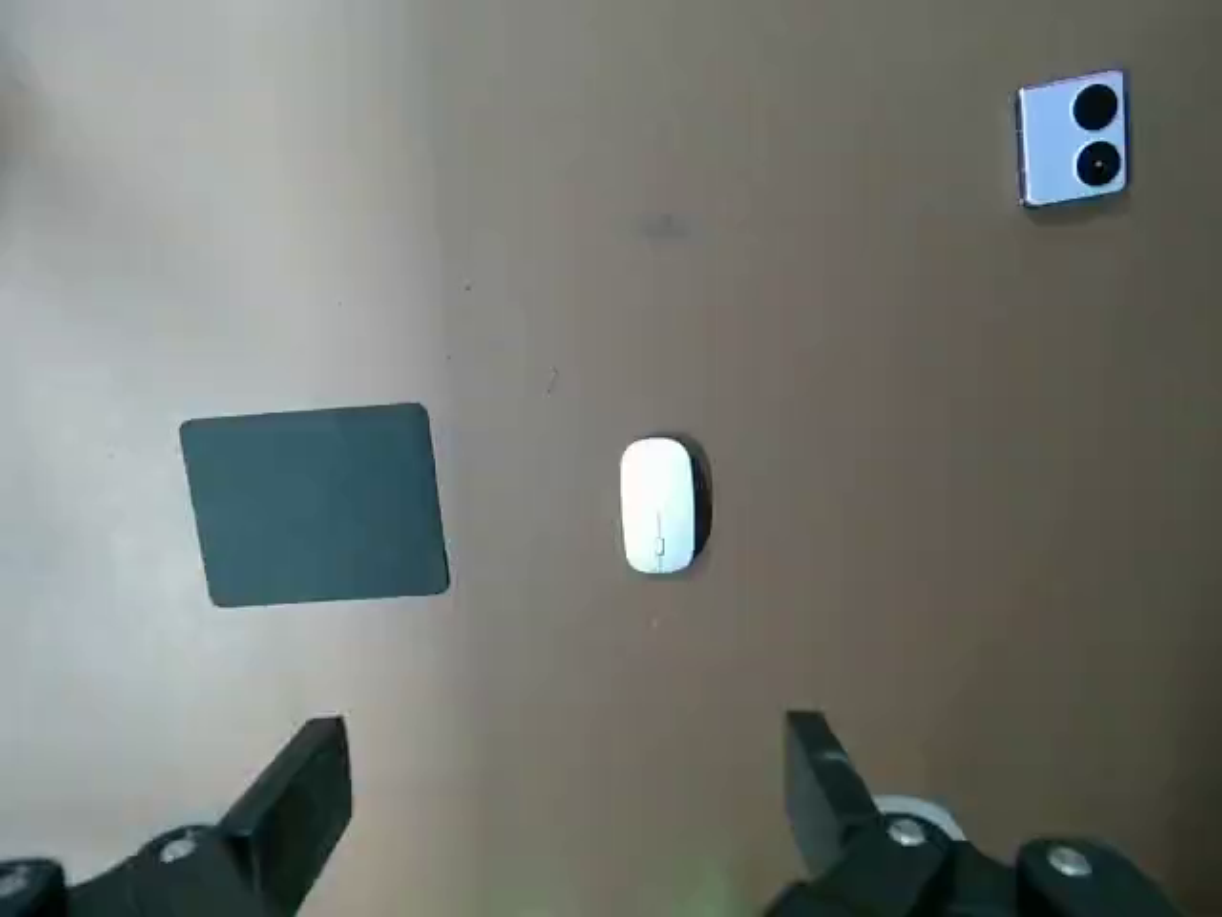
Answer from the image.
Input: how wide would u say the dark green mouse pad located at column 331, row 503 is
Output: 8.1 in
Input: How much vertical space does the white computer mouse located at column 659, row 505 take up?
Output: 0.7 in
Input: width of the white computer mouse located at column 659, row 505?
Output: 2.4 in
